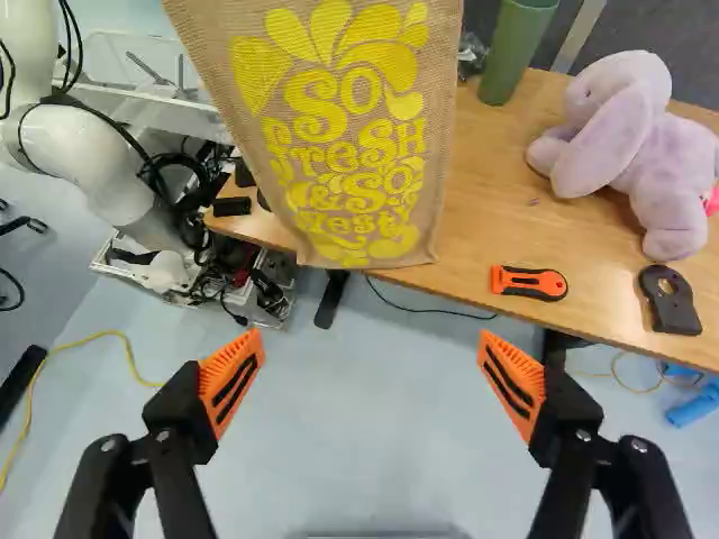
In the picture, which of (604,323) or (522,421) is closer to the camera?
(522,421)

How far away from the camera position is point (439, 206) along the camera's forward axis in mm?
344

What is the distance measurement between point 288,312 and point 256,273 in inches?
15.45

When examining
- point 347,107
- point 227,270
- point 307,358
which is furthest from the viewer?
point 307,358

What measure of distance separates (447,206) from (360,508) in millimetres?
974

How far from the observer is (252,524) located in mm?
862

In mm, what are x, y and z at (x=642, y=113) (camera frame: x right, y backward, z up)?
(359, -336, 219)

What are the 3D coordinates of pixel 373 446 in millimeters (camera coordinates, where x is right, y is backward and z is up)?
(19, -938, -582)

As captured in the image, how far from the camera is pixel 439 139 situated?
27.0 centimetres

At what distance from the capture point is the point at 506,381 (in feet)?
0.470

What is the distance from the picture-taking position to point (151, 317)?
1163 mm

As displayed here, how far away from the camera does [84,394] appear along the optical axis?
3.409 ft

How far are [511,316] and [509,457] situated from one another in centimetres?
78.1

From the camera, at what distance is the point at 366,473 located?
2.975 ft

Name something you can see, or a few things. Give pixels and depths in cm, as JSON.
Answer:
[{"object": "bag", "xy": [364, 147], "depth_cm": 25.4}, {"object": "orange cutter", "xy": [530, 282], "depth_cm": 39.8}, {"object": "worktop", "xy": [482, 230], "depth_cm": 45.1}, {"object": "lilac plush", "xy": [630, 152], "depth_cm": 36.3}]

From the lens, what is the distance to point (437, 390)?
99.9 centimetres

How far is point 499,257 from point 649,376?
1067mm

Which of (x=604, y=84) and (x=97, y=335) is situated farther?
(x=97, y=335)
